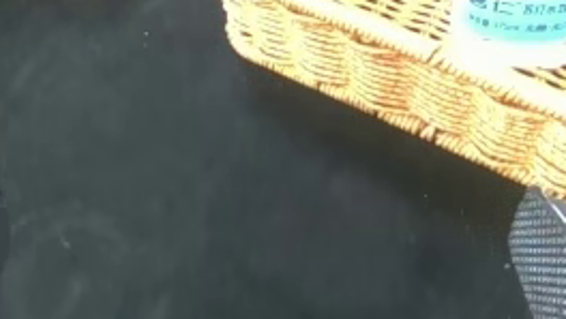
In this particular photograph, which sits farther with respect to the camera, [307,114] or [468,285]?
[307,114]

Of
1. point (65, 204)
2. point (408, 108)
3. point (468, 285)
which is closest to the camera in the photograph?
point (468, 285)

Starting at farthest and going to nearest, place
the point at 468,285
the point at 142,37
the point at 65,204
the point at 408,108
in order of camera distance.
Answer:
the point at 142,37 → the point at 65,204 → the point at 408,108 → the point at 468,285

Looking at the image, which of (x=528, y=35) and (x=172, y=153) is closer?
(x=528, y=35)

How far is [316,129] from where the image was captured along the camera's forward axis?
348 mm

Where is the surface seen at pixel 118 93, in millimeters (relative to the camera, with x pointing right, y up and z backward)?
(-90, 36, -380)

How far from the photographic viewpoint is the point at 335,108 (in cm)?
35.1

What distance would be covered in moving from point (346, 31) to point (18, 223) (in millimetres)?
191

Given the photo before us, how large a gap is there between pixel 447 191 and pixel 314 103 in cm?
7.9

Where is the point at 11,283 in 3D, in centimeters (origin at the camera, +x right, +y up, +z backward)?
(-13.7, -6.2, -33.5)

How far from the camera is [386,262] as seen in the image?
0.308 m

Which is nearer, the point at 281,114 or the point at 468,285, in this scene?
the point at 468,285

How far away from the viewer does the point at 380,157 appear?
334 mm

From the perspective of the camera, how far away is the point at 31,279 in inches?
13.15

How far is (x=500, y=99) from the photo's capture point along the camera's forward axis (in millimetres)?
276

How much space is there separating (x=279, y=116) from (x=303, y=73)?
0.024 m

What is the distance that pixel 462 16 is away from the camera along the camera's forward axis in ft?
1.046

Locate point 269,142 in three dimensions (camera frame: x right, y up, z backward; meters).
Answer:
(-0.007, 0.008, -0.349)

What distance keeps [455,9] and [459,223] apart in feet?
0.307

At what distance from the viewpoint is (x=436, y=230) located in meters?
0.312

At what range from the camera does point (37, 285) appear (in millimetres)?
331

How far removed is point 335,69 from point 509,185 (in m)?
0.093

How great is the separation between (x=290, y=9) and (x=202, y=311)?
138mm
